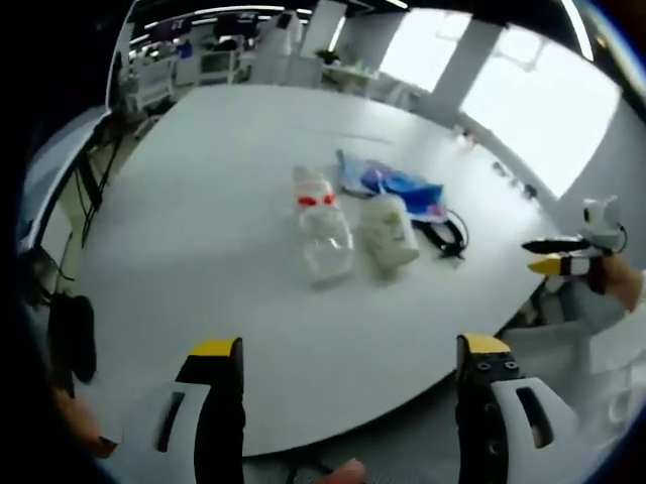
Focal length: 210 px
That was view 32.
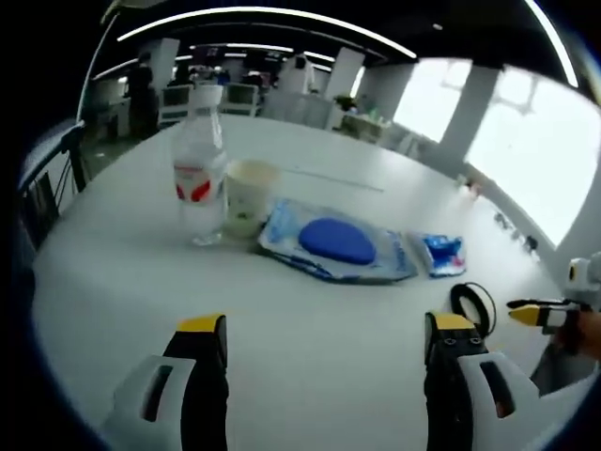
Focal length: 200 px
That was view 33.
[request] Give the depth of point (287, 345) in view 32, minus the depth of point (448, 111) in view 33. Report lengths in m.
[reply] -2.071 metres.
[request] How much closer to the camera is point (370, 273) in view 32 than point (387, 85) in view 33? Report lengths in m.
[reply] 3.464 metres.
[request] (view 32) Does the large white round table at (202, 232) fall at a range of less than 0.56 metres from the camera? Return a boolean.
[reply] True
